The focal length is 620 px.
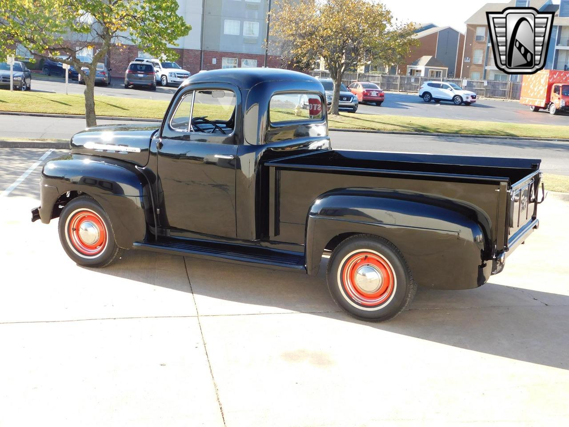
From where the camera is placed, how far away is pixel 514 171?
18.9 feet

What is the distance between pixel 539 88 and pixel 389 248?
37814 millimetres

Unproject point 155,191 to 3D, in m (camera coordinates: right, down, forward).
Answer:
(-1.26, -0.21, 6.04)

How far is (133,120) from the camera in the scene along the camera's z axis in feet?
70.6

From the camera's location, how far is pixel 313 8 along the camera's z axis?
78.2 ft

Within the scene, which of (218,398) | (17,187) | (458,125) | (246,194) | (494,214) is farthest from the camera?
(458,125)

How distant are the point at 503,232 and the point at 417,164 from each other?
5.75 ft

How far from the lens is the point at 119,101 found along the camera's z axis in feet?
84.8

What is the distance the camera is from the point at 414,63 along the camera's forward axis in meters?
70.8

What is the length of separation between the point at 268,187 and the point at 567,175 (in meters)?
11.0

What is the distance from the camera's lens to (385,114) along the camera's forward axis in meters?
31.7

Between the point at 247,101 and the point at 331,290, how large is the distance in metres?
1.88

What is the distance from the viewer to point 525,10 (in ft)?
151

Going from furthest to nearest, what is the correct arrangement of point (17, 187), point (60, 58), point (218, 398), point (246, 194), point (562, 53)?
1. point (562, 53)
2. point (60, 58)
3. point (17, 187)
4. point (246, 194)
5. point (218, 398)

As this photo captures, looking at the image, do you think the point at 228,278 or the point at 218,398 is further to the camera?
the point at 228,278

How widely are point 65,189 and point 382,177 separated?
328 centimetres

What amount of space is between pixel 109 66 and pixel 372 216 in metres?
48.0

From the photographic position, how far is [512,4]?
65688 millimetres

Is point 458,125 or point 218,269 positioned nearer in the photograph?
point 218,269

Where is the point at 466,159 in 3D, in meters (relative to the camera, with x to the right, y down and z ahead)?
(1.84, -0.55, 6.23)

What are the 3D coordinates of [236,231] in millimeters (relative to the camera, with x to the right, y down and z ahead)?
(-447, 167, 5711)

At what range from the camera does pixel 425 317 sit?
5328mm

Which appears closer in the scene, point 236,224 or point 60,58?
point 236,224
